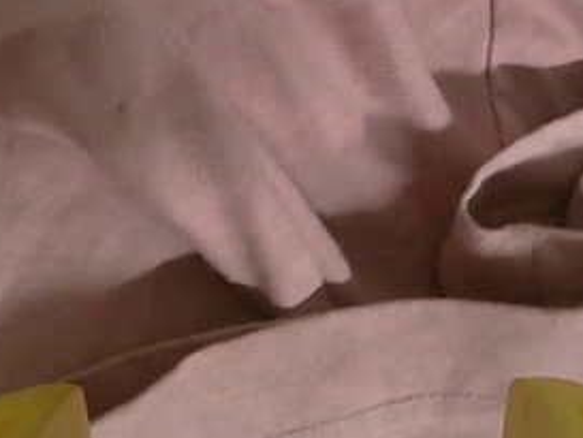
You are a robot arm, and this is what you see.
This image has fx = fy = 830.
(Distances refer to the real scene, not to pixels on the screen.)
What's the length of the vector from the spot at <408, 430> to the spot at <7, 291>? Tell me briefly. Close to 7.5 cm.
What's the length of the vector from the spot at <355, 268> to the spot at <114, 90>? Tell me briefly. Close to 6.4 cm.
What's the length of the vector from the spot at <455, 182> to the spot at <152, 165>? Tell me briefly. Close to 7.1 cm.
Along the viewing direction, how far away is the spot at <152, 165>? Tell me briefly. Depth: 13.1 cm.
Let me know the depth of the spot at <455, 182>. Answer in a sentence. I'd estimate 17.5 cm.
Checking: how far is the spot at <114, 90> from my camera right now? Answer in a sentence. I'd estimate 12.6 cm.
